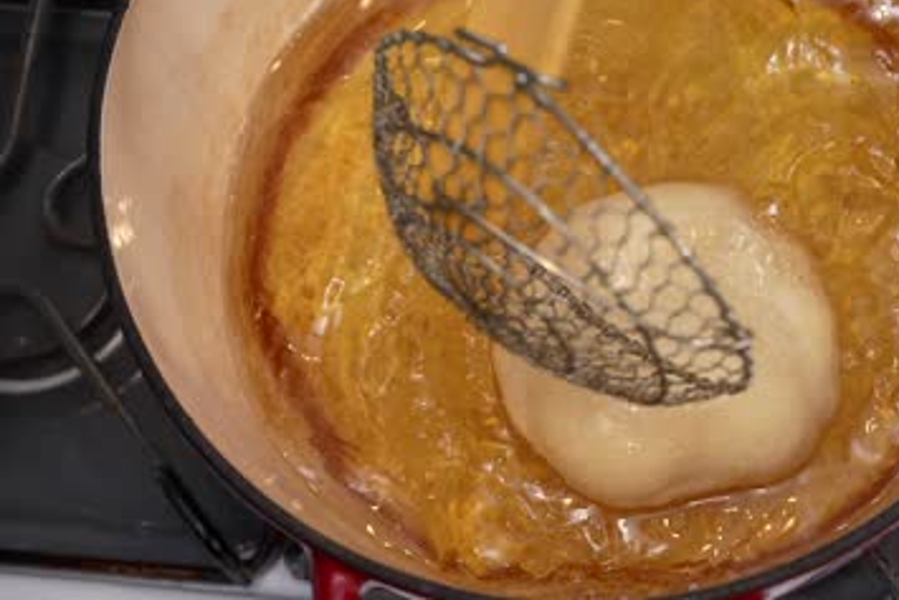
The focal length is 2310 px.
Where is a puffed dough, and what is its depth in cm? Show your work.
Location: (707, 426)
Opposite edges: (576, 489), (811, 264)
Span in the image = √((811 − 576)² + (489 − 264)²) = 325 px
True span ≈ 8.5 cm
Distance from the camera = focal length × true span / span in the image = 2310 × 8.5 / 325 = 60.4 cm
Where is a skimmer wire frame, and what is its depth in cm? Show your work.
Location: (543, 229)
Opposite edges: (376, 56), (707, 398)
Span in the image = √((707 − 376)² + (398 − 56)²) = 476 px
True span ≈ 11.9 cm
Distance from the camera = focal length × true span / span in the image = 2310 × 11.9 / 476 = 57.8 cm
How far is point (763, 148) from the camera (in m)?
0.651
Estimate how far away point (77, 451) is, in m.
0.666
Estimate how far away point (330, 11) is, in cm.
68.9
